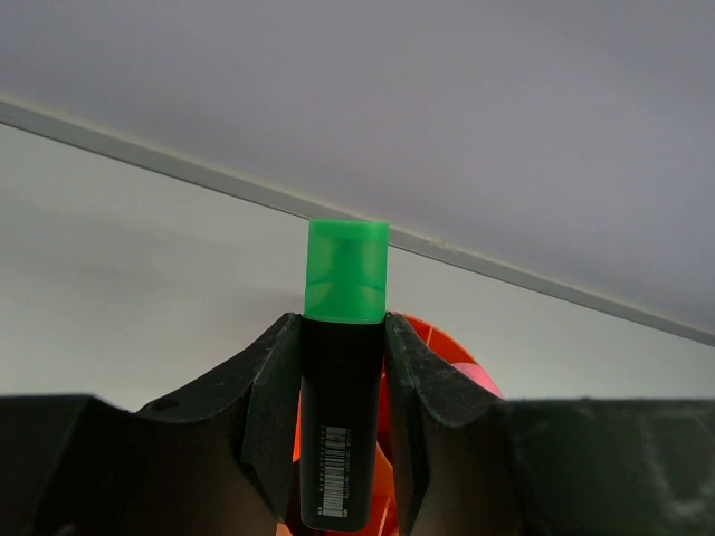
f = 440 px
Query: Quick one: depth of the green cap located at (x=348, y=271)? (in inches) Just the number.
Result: 5.2
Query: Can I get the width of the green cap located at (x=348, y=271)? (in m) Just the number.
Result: 0.024
